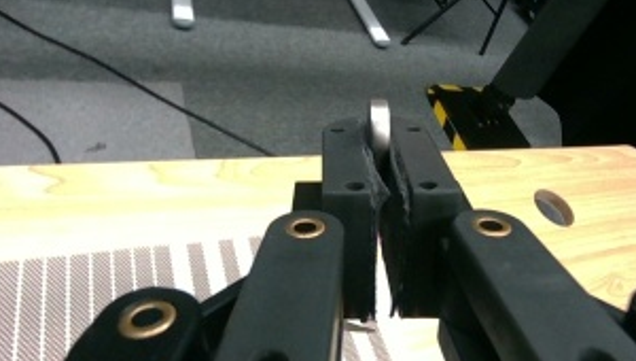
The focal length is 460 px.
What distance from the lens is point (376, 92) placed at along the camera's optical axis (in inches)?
65.05

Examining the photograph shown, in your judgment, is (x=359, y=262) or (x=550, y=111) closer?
(x=359, y=262)

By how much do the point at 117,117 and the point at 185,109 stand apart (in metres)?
0.180

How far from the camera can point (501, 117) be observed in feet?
5.566

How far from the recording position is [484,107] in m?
1.655

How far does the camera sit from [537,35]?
1.410 m

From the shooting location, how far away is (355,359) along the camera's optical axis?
315mm

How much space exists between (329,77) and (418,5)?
909mm

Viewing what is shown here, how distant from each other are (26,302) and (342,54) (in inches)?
62.65

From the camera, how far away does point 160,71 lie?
55.30 inches

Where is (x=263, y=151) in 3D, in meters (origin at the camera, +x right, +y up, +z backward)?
(-0.151, 0.081, -1.316)

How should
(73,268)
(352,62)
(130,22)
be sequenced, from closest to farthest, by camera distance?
(73,268)
(130,22)
(352,62)

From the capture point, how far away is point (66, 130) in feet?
3.852

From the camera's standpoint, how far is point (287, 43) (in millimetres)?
1689

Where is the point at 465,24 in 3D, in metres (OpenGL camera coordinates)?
(0.735, 0.777, -2.241)

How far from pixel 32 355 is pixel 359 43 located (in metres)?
1.729

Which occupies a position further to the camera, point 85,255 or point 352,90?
point 352,90

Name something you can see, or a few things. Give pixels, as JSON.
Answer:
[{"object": "metal handle", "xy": [380, 122]}]
